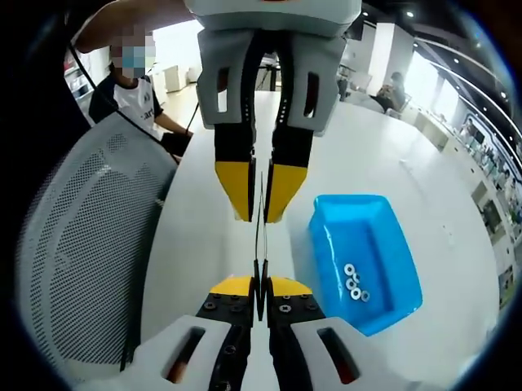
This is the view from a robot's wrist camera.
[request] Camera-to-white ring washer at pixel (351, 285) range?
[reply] 17.3 cm.
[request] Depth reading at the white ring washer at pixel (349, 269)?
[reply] 18.9 cm.
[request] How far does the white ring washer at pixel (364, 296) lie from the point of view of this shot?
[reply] 16.1 cm.
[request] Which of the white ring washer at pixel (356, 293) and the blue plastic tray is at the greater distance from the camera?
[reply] The blue plastic tray.
